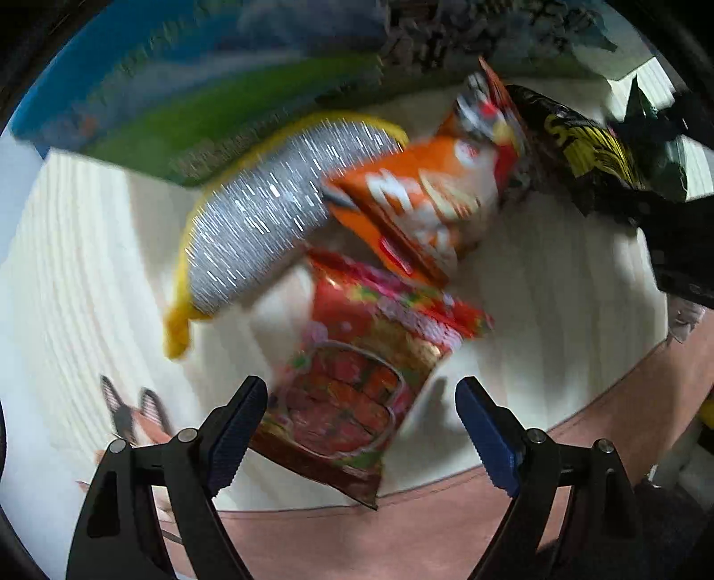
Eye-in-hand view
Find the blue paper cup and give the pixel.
Not found
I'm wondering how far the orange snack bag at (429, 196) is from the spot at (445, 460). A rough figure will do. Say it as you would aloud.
Fifteen centimetres
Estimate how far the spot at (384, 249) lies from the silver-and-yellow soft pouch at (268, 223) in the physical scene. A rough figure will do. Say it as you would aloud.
Five centimetres
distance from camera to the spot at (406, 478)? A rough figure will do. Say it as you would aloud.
Fifteen centimetres
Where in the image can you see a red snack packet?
(357, 379)
